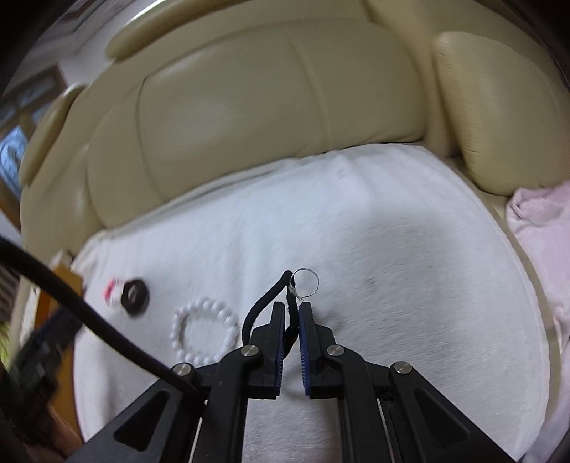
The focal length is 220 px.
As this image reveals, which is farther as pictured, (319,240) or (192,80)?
(192,80)

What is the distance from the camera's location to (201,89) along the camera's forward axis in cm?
23.4

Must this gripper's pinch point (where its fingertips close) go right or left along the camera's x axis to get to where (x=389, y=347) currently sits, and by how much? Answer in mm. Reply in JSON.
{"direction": "right", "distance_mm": 69}

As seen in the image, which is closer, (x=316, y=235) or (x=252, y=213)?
(x=316, y=235)

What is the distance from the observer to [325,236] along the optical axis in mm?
201

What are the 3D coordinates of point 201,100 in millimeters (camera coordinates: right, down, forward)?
(-125, -215, 239)

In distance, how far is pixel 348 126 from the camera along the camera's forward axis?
0.890 feet

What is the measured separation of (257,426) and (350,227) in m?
0.188

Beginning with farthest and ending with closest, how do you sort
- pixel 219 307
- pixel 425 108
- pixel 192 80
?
1. pixel 425 108
2. pixel 192 80
3. pixel 219 307

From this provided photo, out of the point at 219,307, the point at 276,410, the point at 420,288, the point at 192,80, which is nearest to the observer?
the point at 276,410

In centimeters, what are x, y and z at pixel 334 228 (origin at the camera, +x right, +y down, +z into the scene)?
(4.3, -2.2, 20.3)

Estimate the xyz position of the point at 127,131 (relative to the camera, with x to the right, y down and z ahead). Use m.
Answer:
(-0.276, -0.204, 0.254)

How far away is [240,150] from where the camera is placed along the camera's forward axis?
0.910ft

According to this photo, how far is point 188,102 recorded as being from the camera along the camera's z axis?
239 mm

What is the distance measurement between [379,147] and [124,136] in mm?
419

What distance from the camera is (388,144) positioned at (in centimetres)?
28.1

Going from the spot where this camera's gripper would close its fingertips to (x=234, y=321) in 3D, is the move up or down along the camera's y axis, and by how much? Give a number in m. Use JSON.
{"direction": "down", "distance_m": 0.023}

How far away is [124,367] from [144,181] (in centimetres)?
27.5

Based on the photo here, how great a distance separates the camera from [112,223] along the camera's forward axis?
13.40 inches

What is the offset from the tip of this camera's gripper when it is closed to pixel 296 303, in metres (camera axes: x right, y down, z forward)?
(0.003, -0.005, 0.001)

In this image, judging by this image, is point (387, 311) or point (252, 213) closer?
point (387, 311)

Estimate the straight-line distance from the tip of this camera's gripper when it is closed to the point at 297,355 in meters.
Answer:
0.043

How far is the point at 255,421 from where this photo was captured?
124mm

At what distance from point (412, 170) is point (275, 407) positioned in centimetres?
29.1

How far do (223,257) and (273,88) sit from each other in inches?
9.22

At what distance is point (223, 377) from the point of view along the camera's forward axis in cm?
6.4

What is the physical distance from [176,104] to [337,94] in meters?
0.235
